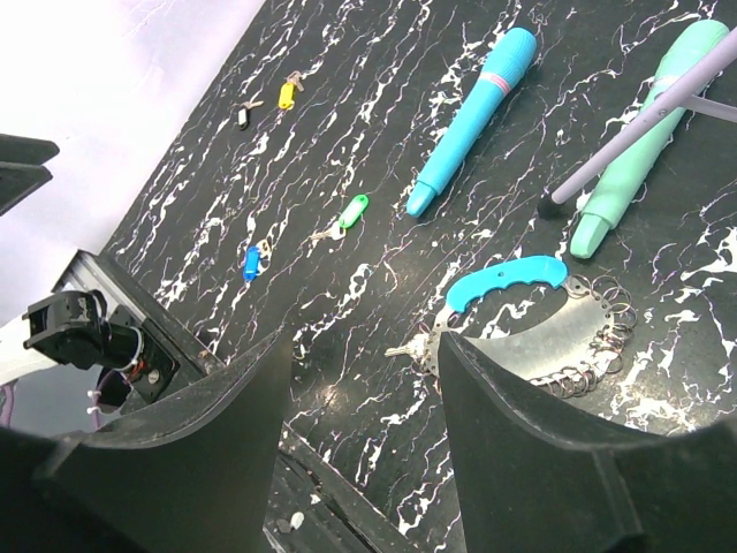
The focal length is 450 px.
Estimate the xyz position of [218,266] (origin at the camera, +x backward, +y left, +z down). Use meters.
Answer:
(-0.655, 0.219, -0.021)

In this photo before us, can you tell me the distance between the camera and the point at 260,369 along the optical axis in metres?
0.107

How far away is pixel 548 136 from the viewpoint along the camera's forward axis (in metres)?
0.475

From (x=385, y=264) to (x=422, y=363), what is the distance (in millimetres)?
125

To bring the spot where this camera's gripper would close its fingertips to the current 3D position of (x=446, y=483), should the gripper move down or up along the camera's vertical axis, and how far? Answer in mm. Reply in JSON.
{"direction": "down", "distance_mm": 162}

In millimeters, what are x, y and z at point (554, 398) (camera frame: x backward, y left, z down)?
(-90, -37, 23)

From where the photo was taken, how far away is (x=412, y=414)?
1.448 ft

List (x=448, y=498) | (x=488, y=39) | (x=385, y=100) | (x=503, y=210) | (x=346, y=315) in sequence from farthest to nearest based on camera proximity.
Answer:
(x=385, y=100) > (x=488, y=39) > (x=346, y=315) > (x=503, y=210) > (x=448, y=498)

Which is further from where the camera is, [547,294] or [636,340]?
[547,294]

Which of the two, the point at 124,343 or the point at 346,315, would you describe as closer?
the point at 346,315

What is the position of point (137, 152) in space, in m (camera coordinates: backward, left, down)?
(-0.851, 0.440, -0.244)

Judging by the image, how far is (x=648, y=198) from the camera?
0.405m

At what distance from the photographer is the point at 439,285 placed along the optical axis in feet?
1.559

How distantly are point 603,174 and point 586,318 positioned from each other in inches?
5.20

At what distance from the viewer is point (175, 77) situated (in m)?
0.846

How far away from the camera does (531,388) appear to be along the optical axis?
0.093 meters

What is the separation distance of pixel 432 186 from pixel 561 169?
0.131 meters

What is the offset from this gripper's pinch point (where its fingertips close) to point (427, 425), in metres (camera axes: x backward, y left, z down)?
(-0.281, -0.057, 0.118)

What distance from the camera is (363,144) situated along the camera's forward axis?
60.0 cm

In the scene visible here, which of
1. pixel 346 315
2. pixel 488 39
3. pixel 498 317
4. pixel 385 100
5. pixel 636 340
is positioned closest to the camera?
pixel 636 340

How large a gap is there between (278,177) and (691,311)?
524 mm

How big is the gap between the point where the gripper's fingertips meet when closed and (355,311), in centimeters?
36.6

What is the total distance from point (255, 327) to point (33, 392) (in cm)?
49.5

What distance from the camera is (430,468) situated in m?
0.416

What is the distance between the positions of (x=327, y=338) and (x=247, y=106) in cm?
46.3

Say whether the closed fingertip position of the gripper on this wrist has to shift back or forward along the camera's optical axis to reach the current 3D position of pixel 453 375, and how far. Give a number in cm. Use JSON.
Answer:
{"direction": "back", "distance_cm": 2.3}

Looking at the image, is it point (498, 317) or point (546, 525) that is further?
point (498, 317)
